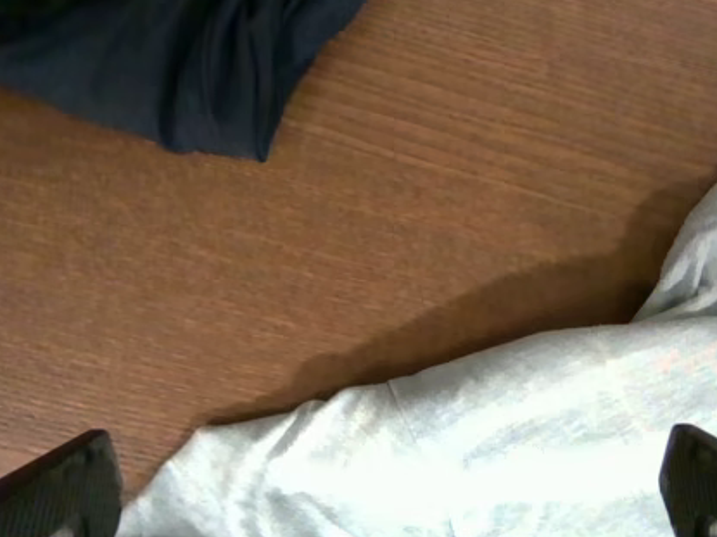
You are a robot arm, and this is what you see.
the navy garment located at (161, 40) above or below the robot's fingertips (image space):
above
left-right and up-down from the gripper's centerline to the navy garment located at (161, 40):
left by 81 mm, up by 55 mm
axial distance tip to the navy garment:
138 mm
